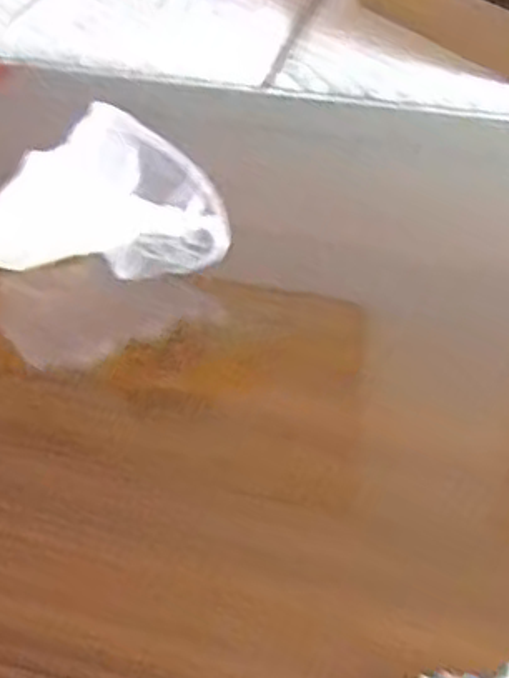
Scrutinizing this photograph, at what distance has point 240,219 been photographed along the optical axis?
35.98 inches

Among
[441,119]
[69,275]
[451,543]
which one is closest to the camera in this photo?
[451,543]

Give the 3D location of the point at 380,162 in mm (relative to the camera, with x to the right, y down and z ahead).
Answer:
(119, -168, 901)

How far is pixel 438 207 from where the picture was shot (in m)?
0.90

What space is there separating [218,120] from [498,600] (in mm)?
504

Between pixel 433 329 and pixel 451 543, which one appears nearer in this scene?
pixel 451 543

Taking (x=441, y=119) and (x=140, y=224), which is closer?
(x=140, y=224)

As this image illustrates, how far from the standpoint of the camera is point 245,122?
2.927ft

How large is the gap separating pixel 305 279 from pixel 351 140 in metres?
0.14

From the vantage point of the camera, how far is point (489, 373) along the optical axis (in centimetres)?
89.0

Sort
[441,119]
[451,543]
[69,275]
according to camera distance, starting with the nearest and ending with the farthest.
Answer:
[451,543]
[69,275]
[441,119]

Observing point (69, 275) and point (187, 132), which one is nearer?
point (69, 275)

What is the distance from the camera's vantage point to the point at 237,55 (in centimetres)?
133.4

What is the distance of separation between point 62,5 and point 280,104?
0.68m

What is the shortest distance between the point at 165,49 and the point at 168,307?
69.3 cm

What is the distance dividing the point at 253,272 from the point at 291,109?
0.16m

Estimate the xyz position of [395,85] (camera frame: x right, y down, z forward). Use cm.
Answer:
(18.8, -33.9, 126.9)

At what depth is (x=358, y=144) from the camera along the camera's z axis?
899 millimetres

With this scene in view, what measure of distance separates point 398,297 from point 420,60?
21.60 inches

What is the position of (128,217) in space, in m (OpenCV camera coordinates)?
(-0.094, -0.091, 0.702)

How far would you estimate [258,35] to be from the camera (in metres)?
1.39

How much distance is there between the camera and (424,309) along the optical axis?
0.91 meters

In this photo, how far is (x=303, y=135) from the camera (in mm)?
899
